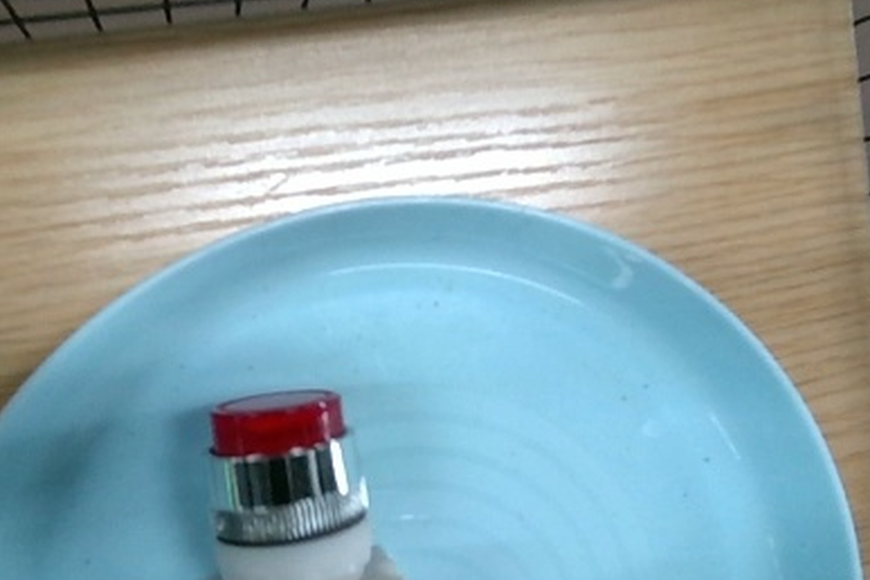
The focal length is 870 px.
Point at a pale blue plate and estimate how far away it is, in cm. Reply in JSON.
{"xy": [612, 513], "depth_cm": 18.5}
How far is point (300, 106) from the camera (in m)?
0.170
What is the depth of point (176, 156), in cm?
16.6
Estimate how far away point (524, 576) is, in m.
0.183
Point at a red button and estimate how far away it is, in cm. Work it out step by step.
Position in the image: (266, 423)
Edge pixels: (212, 430), (342, 417)
Size in the image = √((342 − 212)² + (430 − 417)²) = 131 px
Real size ≈ 2.4 cm
Distance = focal length × real size / size in the image = 870 × 2.4 / 131 = 15.9 cm
